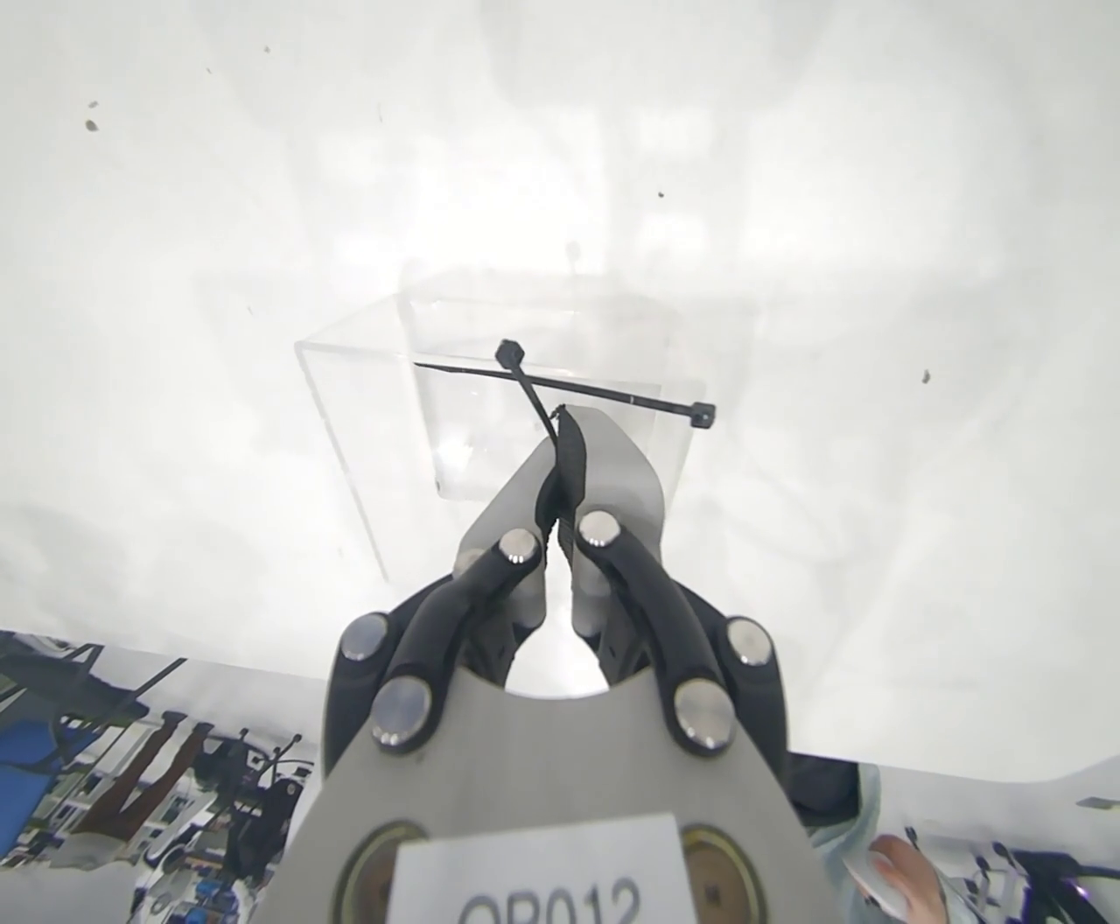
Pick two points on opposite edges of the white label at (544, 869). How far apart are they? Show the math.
True size ≈ 3.3 cm
Endpoints: (395, 869), (685, 869)
Apparent size = 685 − 395 = 290 px
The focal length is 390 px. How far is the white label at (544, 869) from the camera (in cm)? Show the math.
Depth = focal length × true size ÷ apparent size = 390 × 3.3 ÷ 290 = 4.4 cm
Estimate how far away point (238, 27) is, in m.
0.087
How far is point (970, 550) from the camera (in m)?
0.148
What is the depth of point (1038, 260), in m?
0.095
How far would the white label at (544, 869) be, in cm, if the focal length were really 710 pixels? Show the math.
Depth = focal length × true size ÷ apparent size = 710 × 3.3 ÷ 290 = 8.1 cm
